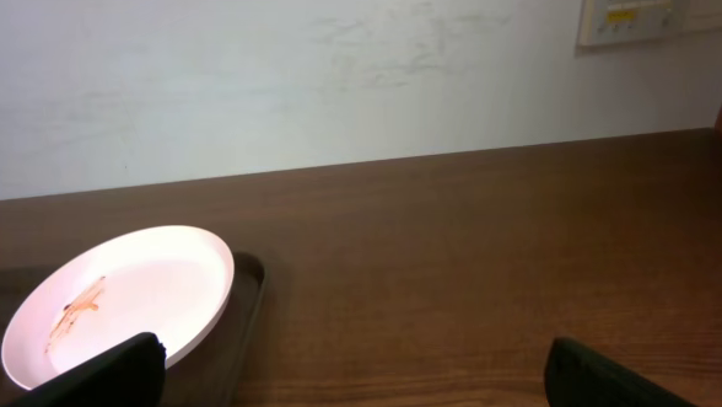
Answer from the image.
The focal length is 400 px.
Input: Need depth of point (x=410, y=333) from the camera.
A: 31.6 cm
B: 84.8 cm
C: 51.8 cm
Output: A
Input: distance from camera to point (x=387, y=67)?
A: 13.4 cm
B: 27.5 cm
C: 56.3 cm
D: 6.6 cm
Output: C
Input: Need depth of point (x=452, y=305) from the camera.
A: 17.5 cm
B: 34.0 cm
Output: B
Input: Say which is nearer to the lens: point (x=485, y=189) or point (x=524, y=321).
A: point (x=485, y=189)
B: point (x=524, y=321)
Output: B
